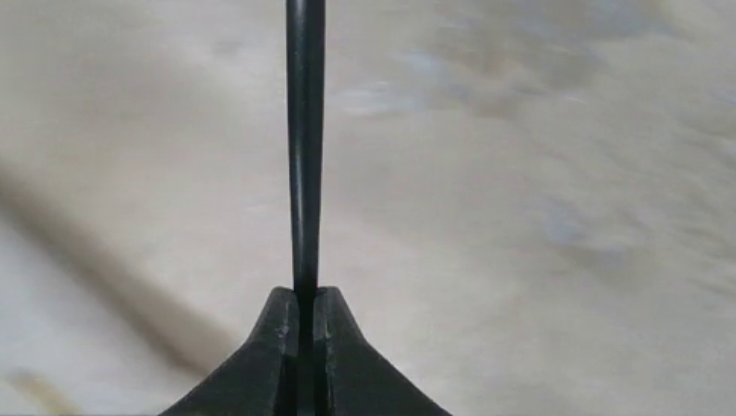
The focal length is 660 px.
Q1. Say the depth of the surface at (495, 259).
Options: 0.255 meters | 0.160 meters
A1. 0.255 meters

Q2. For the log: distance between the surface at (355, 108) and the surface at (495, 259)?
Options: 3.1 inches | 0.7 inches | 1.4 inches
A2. 3.1 inches

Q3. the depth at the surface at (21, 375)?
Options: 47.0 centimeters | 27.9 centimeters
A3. 27.9 centimeters

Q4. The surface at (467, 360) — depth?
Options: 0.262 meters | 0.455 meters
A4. 0.262 meters

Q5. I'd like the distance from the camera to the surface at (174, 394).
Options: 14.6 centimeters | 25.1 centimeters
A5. 25.1 centimeters

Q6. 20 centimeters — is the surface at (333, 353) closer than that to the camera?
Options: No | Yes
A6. Yes

